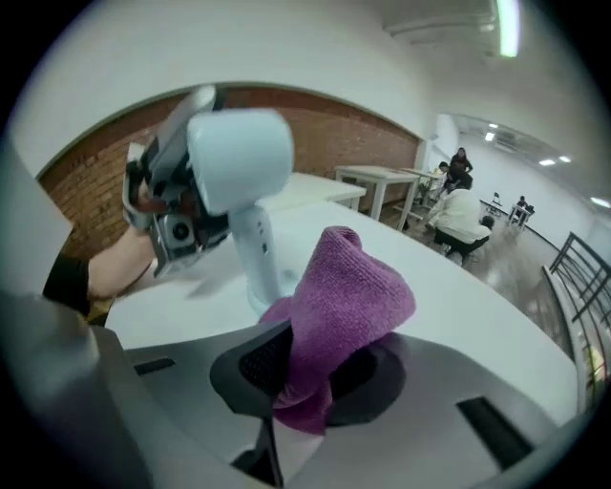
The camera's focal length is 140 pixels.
**Can you tell how far point 424,218 is from the camera?**
approx. 209.3cm

**Going by depth from the camera, is point 284,228 the nearer one relative to point 323,193?**
yes

**What's the depth to point 317,193?**
approx. 50.8cm

**What is the true 3D distance from point 313,237 to point 335,138?**
approx. 151.1cm

**What is the direct line distance between point 424,218 and point 323,193?**
approx. 252.5cm

